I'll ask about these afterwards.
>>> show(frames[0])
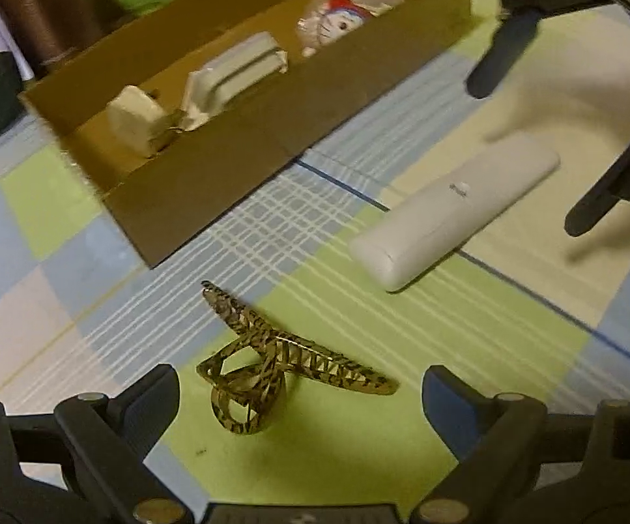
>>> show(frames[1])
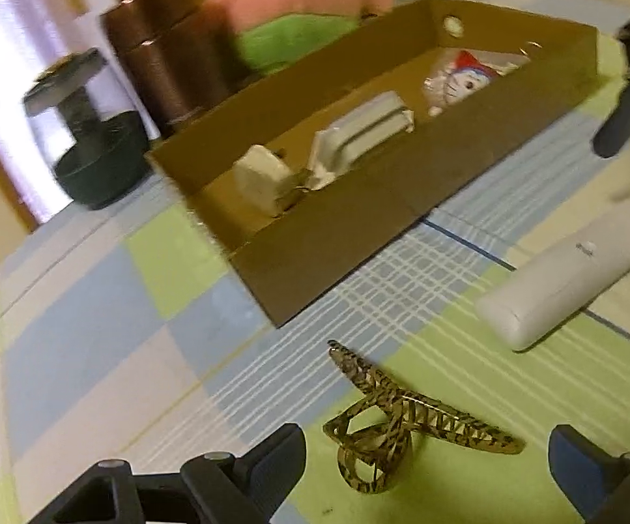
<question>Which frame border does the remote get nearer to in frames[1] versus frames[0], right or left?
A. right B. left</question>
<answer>A. right</answer>
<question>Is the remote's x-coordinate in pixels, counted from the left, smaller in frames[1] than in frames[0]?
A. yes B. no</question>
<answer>B. no</answer>
